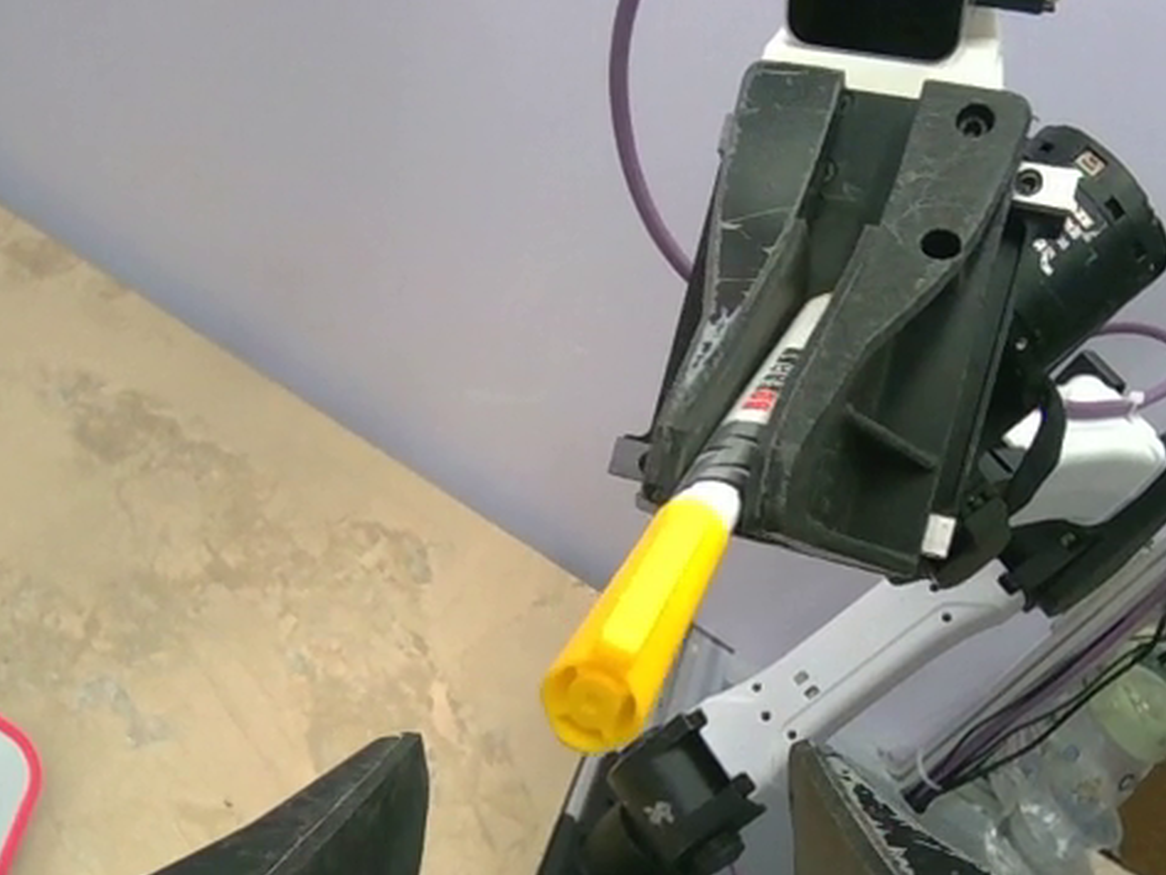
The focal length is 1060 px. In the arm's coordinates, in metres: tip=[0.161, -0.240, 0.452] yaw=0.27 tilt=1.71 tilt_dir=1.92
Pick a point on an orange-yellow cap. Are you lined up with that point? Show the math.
Orange-yellow cap: pixel (639, 624)
Going straight down, the gripper lands: below the picture
Error right in the picture ≈ -0.013 m
Error up in the picture ≈ -0.012 m, after correcting for the viewing angle (in raw pixels, the point is above the landing spot)
Picture right, in the arm's axes = (cos(yaw), sin(yaw)) = (cos(0.27), sin(0.27)) = (0.964, 0.267)
Picture up, in the arm's axes = (-sin(yaw), cos(yaw)) = (-0.267, 0.964)
Move = error right × picture right + error up × picture up = -0.013 × (0.964, 0.267) + (-0.012) × (-0.267, 0.964) = (-0.009, -0.015) m
New position = tip + move = (0.161, -0.240) + (-0.009, -0.015) = (0.152, -0.255) m
Length of the move = √((-0.009)² + (-0.015)²) = 0.017 m
Lined up (within 0.02 m)? 0.017 < 0.02, so yes
